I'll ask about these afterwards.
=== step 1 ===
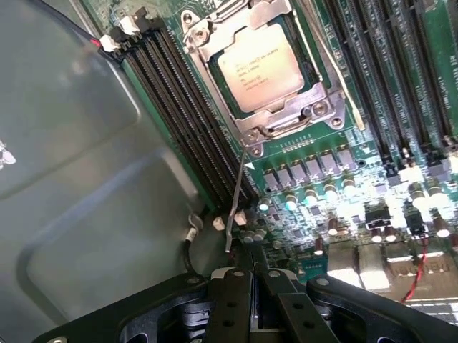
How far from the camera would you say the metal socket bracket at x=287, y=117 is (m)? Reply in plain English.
Relative to the camera, the metal socket bracket at x=287, y=117 sits at a depth of 0.174 m.

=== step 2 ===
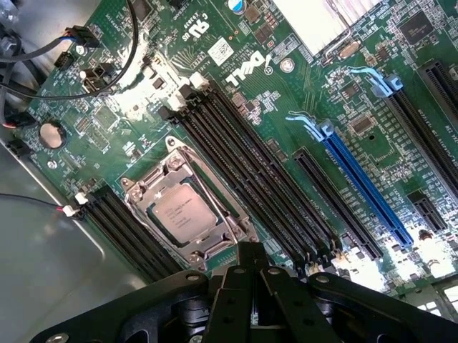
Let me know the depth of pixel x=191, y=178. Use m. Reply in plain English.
The depth of pixel x=191, y=178 is 0.206 m.

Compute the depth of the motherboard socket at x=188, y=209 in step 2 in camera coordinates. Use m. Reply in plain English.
The motherboard socket at x=188, y=209 in step 2 has a depth from the camera of 0.212 m.

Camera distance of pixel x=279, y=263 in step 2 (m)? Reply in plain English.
Along the camera's viewing axis, pixel x=279, y=263 in step 2 is 0.218 m out.

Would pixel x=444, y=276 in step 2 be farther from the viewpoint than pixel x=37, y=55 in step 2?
Yes

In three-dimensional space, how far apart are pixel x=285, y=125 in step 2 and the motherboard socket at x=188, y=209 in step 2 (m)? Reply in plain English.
The distance separating pixel x=285, y=125 in step 2 and the motherboard socket at x=188, y=209 in step 2 is roughly 0.093 m.

